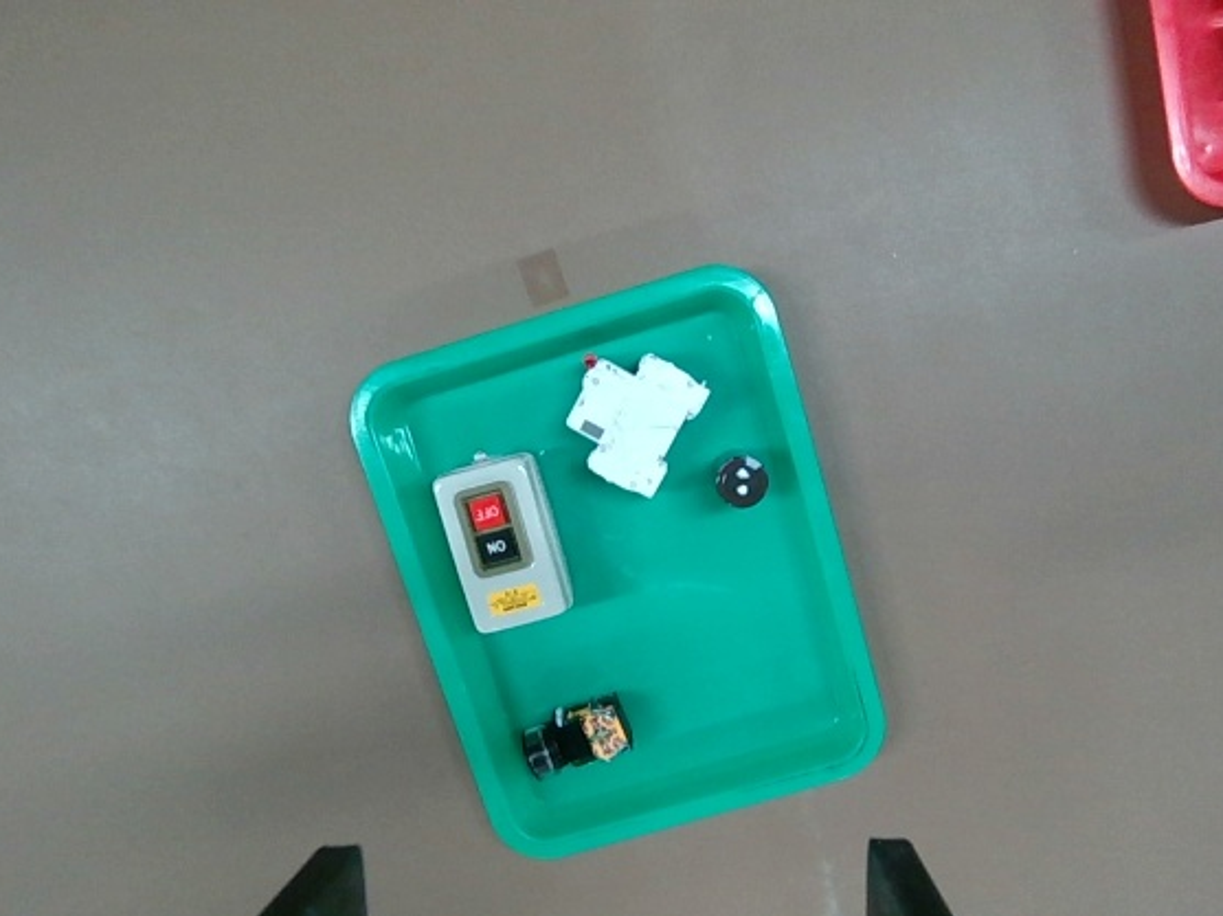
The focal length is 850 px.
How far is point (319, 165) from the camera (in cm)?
50.6
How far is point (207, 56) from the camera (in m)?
0.495
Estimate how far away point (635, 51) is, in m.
0.497
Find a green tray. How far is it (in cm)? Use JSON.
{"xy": [714, 613], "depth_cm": 55.5}
